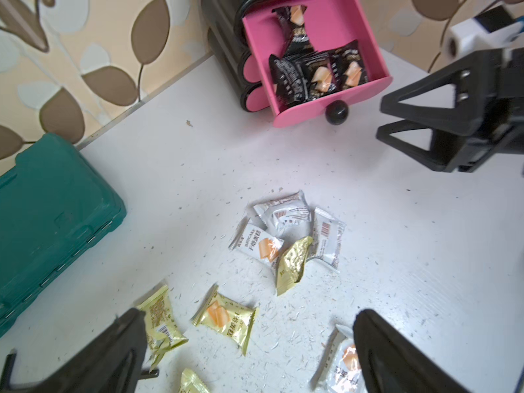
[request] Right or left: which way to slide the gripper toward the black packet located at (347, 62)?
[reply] Right
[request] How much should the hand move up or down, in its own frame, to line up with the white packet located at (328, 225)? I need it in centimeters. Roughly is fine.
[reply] Down by 10 cm
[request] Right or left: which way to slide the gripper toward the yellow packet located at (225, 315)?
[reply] Left
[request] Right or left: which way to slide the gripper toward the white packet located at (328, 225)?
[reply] Right
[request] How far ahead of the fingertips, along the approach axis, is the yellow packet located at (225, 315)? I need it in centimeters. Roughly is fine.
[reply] 13 cm
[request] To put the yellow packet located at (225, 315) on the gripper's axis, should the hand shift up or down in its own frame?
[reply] Down
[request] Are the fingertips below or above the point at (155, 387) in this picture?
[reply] Above
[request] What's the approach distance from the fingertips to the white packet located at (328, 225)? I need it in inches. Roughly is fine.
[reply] 8 in
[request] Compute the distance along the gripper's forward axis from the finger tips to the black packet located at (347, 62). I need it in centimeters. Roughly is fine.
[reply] 29 cm
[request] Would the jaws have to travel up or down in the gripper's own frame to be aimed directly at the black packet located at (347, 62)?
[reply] Up
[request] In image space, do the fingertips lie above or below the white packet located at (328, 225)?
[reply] Below
